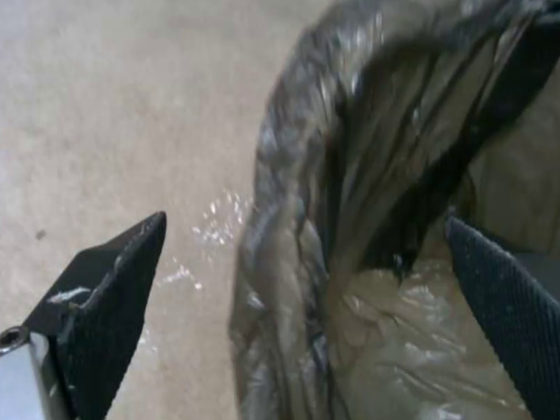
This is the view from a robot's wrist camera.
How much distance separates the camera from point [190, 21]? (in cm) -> 52
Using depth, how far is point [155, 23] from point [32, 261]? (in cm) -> 31
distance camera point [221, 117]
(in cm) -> 45
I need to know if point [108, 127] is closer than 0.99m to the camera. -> Yep.
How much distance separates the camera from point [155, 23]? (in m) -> 0.51
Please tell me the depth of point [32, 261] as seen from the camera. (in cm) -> 34
